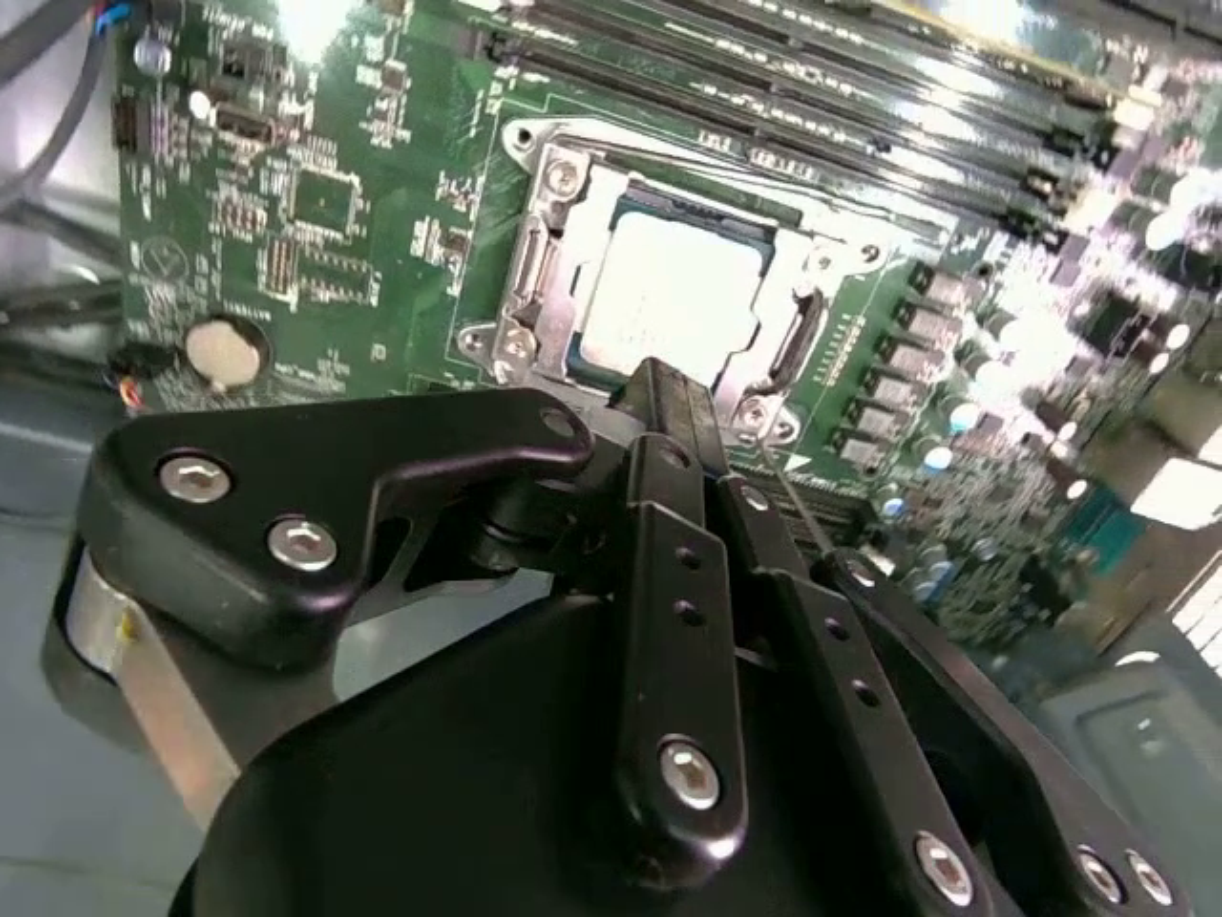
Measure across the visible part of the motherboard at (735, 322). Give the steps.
Actual size ~ 30.4 cm
Edge pixels: (126, 322), (1209, 322)
Size in pixels = 1209 - 126 = 1083 px
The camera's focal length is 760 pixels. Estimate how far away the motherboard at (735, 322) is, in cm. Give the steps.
Depth = focal length * actual size / size in pixels = 760 * 30.4 / 1083 = 21.3 cm
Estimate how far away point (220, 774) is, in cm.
6.5
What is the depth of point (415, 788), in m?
0.061
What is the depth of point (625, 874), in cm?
6.2
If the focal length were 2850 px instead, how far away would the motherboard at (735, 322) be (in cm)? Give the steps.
Depth = focal length * actual size / size in pixels = 2850 * 30.4 / 1083 = 80.0 cm
